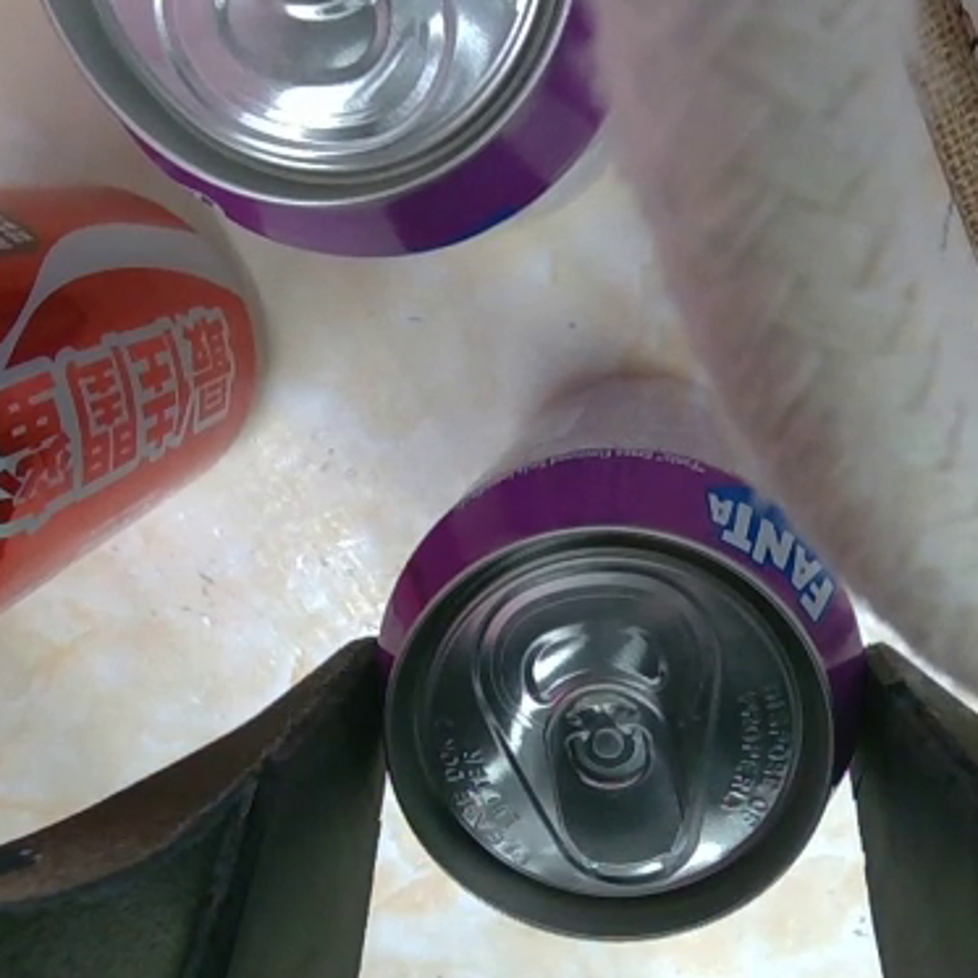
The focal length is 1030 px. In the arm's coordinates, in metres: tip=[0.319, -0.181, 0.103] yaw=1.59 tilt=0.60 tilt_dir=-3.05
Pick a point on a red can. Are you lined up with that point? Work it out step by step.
Red can: pixel (3, 368)
Where the gripper would land if it went straight down: (625, 673)
Error right in the image ≈ -0.080 m
Error up in the image ≈ 0.045 m
Image right, in the arm's axes = (cos(yaw), sin(yaw)) = (cos(1.59), sin(1.59)) = (-0.019, 1.000)
Image up, in the arm's axes = (-sin(yaw), cos(yaw)) = (-1.000, -0.019)
Move = error right × image right + error up × image up = -0.080 × (-0.019, 1.000) + 0.045 × (-1.000, -0.019) = (-0.043, -0.081) m
Goal = tip + move = (0.319, -0.181) + (-0.043, -0.081) = (0.276, -0.262) m
Distance to move = √((-0.043)² + (-0.081)²) = 0.092 m
Lined up (within 0.02 m)? 0.092 ≥ 0.02, so no
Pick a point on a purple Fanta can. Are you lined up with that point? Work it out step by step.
Purple Fanta can: pixel (363, 79)
Where the gripper would land if it went straight down: (625, 673)
Error right in the image ≈ -0.025 m
Error up in the image ≈ 0.075 m
Image right, in the arm's axes = (cos(yaw), sin(yaw)) = (cos(1.59), sin(1.59)) = (-0.019, 1.000)
Image up, in the arm's axes = (-sin(yaw), cos(yaw)) = (-1.000, -0.019)
Move = error right × image right + error up × image up = -0.025 × (-0.019, 1.000) + 0.075 × (-1.000, -0.019) = (-0.075, -0.026) m
Goal = tip + move = (0.319, -0.181) + (-0.075, -0.026) = (0.244, -0.207) m
Distance to move = √((-0.075)² + (-0.026)²) = 0.079 m
Lined up (within 0.02 m)? 0.079 ≥ 0.02, so no
